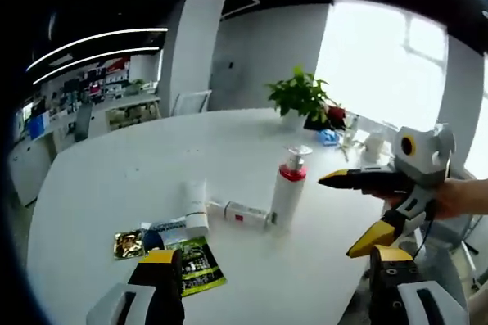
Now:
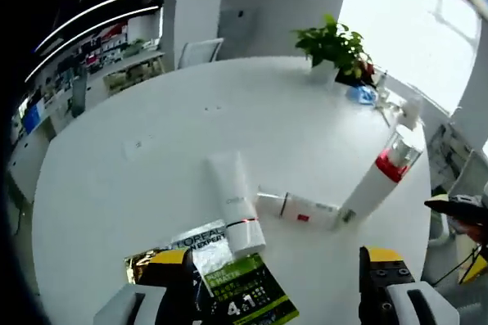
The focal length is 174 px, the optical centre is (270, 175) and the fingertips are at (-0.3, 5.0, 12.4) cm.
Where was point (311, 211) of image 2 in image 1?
[245, 213]
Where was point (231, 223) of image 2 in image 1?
[189, 214]
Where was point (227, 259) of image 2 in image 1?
[183, 238]
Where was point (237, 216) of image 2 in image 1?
[193, 210]
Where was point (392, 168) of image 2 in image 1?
[291, 172]
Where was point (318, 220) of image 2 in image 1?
[251, 220]
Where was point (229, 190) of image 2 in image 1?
[193, 198]
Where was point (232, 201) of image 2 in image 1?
[193, 203]
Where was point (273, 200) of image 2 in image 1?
[219, 207]
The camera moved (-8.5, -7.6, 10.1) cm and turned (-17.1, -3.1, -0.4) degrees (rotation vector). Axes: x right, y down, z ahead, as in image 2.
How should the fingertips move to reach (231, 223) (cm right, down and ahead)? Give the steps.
Same point in image 1: (189, 214)
Lens distortion: small
Corrected for the turn = (189, 214) rotated by (17.1, 3.1, 0.4) degrees = (202, 161)
Shift in y = 161 - 223 = -62 px
Pixels from centre = 161 - 175 = -14 px
Depth = (focal length * move down - pixels from centre * move ahead) / shift = (174 * (-7.6) - (-14) * 10.1) / (-62) = (-1322.4 - (-141.4)) / (-62) = -1181 / (-62) = 19.0 cm
Right of the camera: about -4.5 cm
Down from the camera: about 5.5 cm
Offset = (right, down, depth) - fingertips = (-4.5, 5.5, 19.0) - (-0.3, 5.0, 12.4) = (-4.2, 0.5, 6.6) cm
Is that point where the fingertips would close? no
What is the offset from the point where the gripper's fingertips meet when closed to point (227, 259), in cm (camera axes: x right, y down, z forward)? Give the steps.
Same point in image 1: (183, 238)
Lens distortion: noticeable, but triangulation still works here
Corrected for the turn = (183, 238) rotated by (17.1, 3.1, 0.4) degrees = (199, 182)
Shift in y = 182 - 259 = -77 px
Pixels from centre = 182 - 175 = 7 px
Depth = (focal length * move down - pixels from centre * move ahead) / shift = (174 * (-7.6) - 7 * 10.1) / (-77) = (-1322.4 - 70.7) / (-77) = -1393.1 / (-77) = 18.1 cm
Right of the camera: about -5.1 cm
Down from the camera: about 9.8 cm
Offset = (right, down, depth) - fingertips = (-5.1, 9.8, 18.1) - (-0.3, 5.0, 12.4) = (-4.8, 4.8, 5.7) cm
Is that point where the fingertips would close? no
